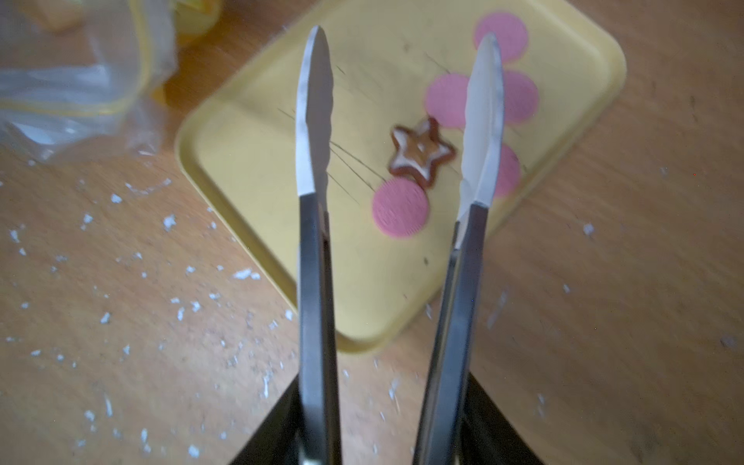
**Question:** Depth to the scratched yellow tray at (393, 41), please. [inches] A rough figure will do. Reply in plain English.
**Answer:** Along the camera's viewing axis, the scratched yellow tray at (393, 41) is 9 in out.

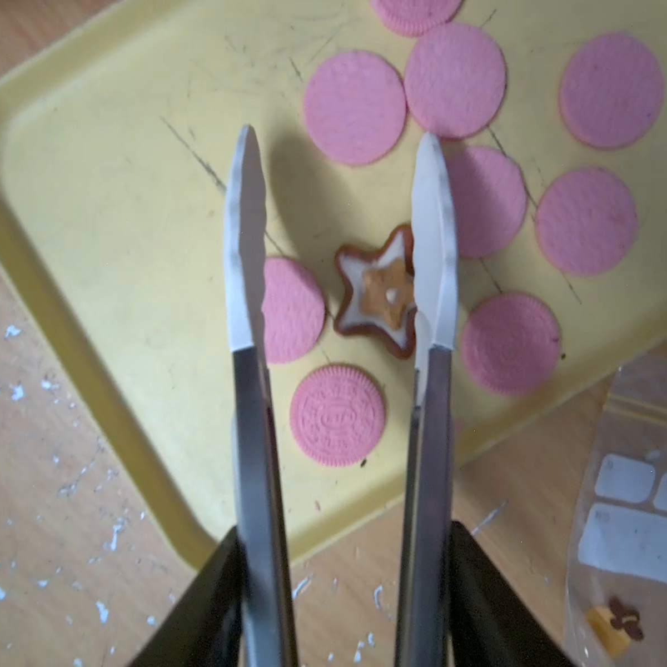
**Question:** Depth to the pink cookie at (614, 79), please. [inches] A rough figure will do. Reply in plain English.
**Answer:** Along the camera's viewing axis, the pink cookie at (614, 79) is 6 in out.

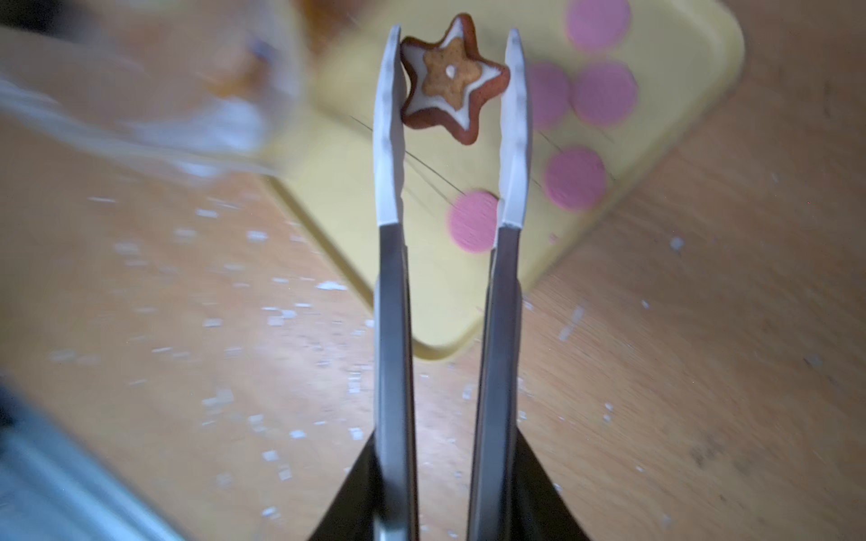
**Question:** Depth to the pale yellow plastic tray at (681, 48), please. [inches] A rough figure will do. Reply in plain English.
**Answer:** Along the camera's viewing axis, the pale yellow plastic tray at (681, 48) is 8 in out.

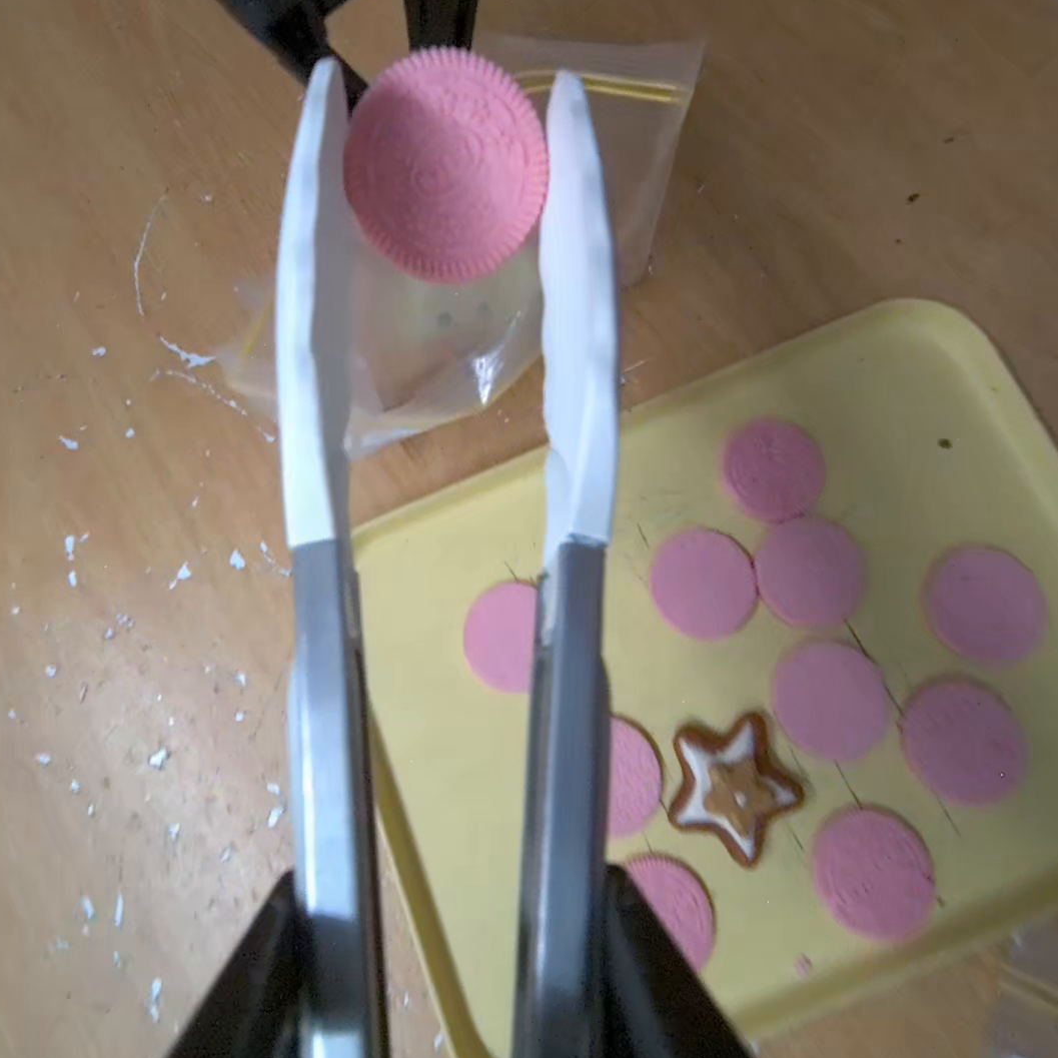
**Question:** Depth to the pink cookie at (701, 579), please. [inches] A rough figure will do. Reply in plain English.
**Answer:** Along the camera's viewing axis, the pink cookie at (701, 579) is 11 in out.

